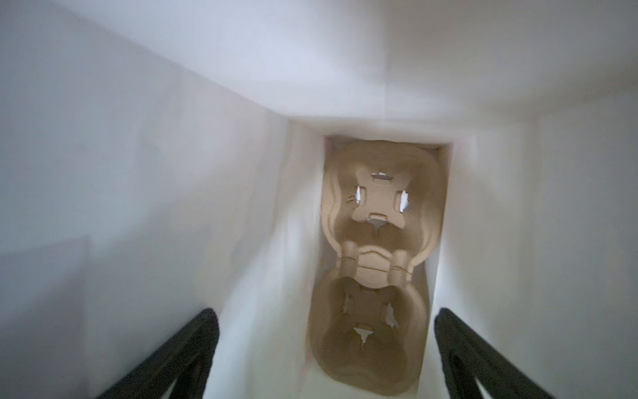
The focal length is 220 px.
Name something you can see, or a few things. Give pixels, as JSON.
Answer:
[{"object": "brown cardboard carrier", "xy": [379, 213]}]

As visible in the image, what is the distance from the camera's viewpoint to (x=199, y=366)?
0.077m

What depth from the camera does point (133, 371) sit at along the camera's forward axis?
2.38 inches

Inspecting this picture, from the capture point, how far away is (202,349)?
7.8 centimetres

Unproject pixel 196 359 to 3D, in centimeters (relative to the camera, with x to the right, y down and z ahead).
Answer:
(-4.4, 5.2, 7.5)

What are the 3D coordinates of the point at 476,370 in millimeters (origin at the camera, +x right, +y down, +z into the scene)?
(49, 55, 74)

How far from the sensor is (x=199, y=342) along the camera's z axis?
7.7 centimetres

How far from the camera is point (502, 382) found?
65 millimetres

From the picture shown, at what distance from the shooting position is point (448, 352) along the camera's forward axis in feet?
0.288

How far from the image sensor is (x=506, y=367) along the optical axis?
0.068 meters

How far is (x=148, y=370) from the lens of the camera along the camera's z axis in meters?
0.060
